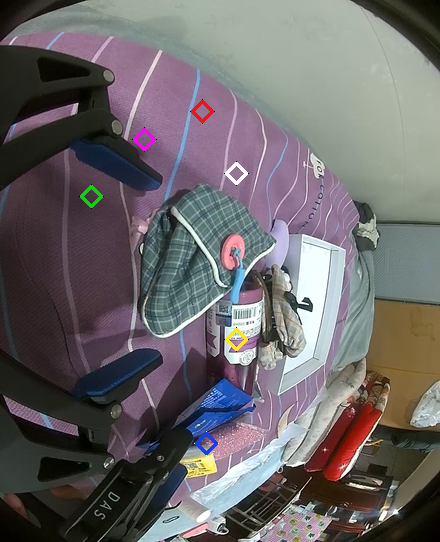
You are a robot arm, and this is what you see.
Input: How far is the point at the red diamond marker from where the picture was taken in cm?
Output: 13.6 centimetres.
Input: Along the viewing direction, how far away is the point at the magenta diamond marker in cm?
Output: 11.7 centimetres.
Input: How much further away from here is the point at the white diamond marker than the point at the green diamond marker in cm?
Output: 7.2 centimetres.
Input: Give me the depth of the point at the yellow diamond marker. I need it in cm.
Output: 18.0 centimetres.
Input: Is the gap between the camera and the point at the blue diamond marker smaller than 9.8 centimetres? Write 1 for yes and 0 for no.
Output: 0
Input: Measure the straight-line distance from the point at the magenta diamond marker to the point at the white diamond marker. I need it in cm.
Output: 9.0 centimetres.
